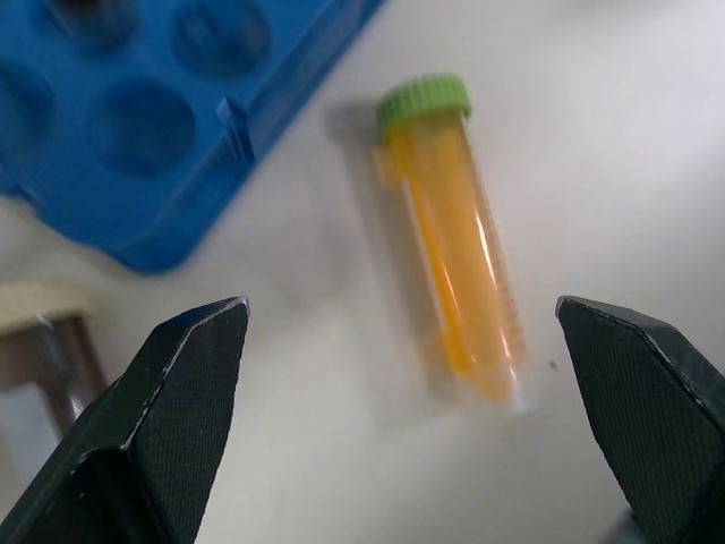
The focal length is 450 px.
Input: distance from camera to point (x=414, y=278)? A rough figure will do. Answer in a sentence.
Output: The estimated depth of point (x=414, y=278) from the camera is 172 mm.
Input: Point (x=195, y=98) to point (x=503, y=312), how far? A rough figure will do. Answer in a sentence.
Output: The direct distance between point (x=195, y=98) and point (x=503, y=312) works out to 122 mm.
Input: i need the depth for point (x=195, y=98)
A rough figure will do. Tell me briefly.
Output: In camera coordinates, point (x=195, y=98) has a depth of 129 mm.
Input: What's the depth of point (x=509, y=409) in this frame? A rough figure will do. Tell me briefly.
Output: The z-distance from the camera to point (x=509, y=409) is 170 mm.
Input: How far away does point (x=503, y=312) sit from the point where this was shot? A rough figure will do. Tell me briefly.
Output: The image puts point (x=503, y=312) at a depth of 159 mm.
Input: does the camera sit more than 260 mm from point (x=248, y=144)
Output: No.
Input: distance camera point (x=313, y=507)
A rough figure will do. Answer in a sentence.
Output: Relative to the camera, point (x=313, y=507) sits at a depth of 154 mm.
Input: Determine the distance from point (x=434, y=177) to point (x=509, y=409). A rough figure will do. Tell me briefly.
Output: The estimated distance from point (x=509, y=409) to point (x=434, y=177) is 92 mm.
